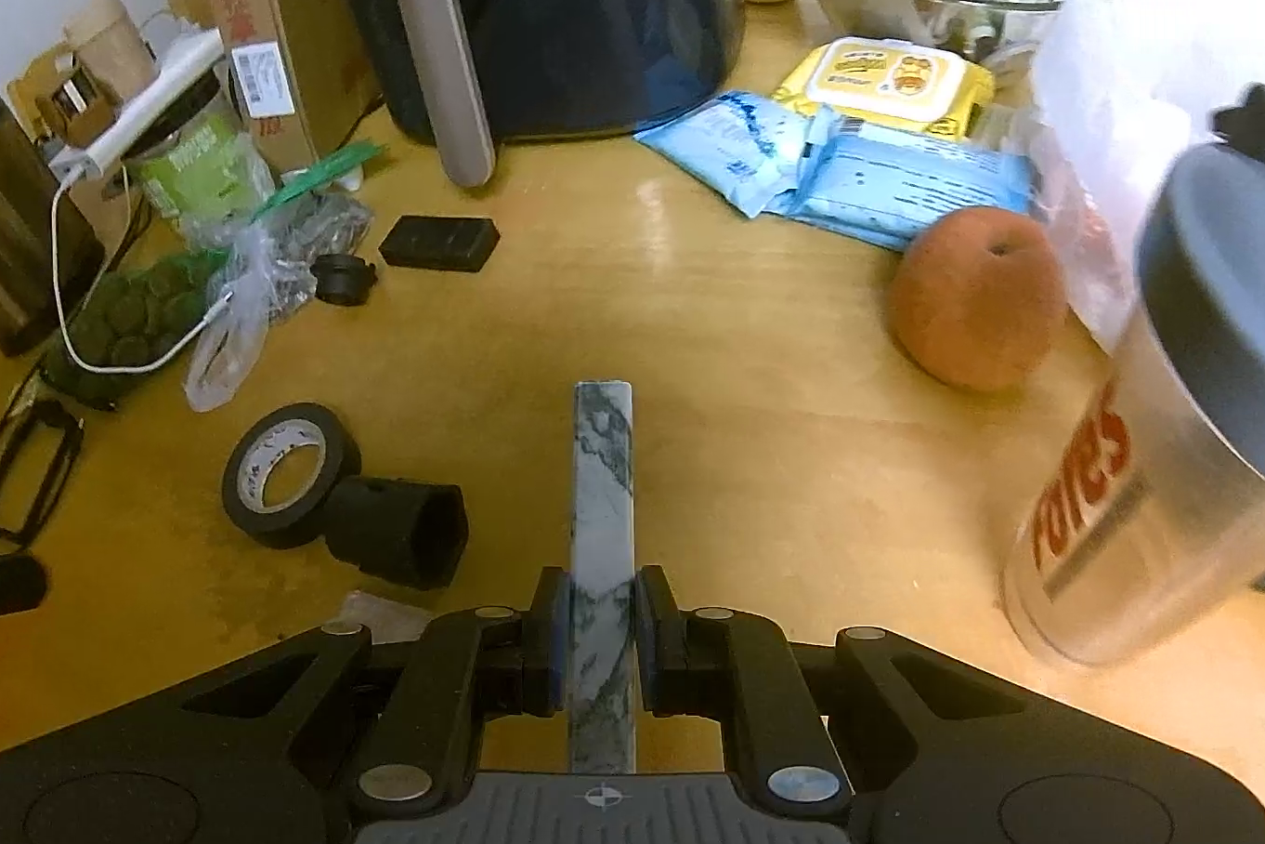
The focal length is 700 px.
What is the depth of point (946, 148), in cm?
31.3
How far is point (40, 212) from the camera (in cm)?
45.1
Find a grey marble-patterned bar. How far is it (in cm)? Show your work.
Position in the image: (602, 549)
Edges: (571, 577), (632, 577)
Apparent size = 632 − 571 = 61 px
Actual size ≈ 1.2 cm
Distance from the camera = focal length × actual size ÷ apparent size = 700 × 1.2 ÷ 61 = 13.8 cm
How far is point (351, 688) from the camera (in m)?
0.080
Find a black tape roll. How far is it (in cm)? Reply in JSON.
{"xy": [287, 524], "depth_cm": 28.9}
